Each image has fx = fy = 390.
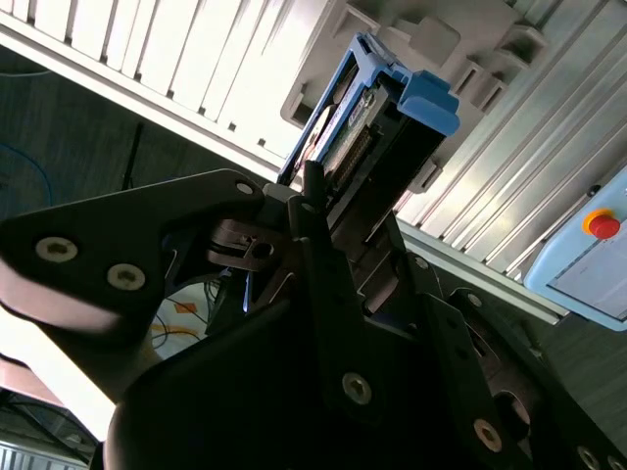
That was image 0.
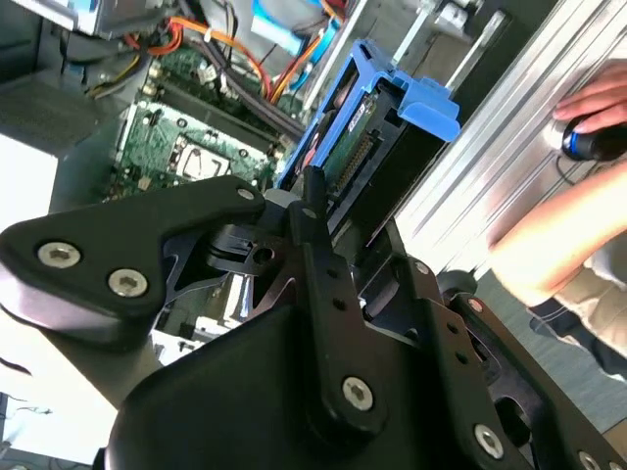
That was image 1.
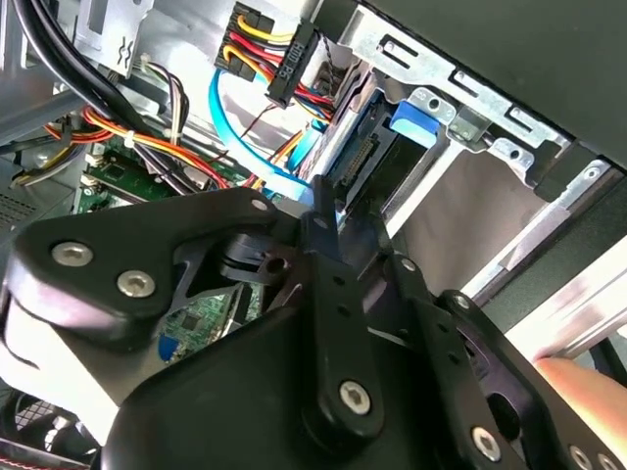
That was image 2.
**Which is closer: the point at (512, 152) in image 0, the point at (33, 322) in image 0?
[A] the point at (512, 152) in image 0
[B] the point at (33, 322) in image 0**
[B] the point at (33, 322) in image 0

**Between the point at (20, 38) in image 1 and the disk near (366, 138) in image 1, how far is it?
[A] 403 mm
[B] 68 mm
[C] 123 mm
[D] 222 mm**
[A] 403 mm

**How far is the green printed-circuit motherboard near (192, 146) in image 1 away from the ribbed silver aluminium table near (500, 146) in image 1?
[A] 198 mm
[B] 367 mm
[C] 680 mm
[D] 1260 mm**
[B] 367 mm

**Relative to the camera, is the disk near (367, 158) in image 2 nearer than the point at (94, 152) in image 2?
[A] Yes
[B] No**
[A] Yes

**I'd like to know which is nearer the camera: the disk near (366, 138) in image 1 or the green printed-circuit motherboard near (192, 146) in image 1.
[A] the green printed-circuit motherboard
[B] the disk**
[B] the disk

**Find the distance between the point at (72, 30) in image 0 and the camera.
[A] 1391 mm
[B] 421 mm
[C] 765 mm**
[B] 421 mm

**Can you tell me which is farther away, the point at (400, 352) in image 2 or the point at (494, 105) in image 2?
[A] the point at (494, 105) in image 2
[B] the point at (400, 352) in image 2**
[A] the point at (494, 105) in image 2

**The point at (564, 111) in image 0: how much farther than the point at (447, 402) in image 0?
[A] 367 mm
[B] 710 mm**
[A] 367 mm

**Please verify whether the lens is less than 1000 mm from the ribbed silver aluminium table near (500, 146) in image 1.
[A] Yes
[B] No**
[A] Yes

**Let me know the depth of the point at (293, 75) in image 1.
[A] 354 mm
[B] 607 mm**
[A] 354 mm

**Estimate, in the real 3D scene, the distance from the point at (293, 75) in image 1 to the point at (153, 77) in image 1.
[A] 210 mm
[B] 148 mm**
[B] 148 mm

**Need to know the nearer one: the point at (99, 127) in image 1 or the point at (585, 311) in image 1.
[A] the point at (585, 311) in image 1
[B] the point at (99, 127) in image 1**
[B] the point at (99, 127) in image 1

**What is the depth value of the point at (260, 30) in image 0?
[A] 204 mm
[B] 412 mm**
[B] 412 mm

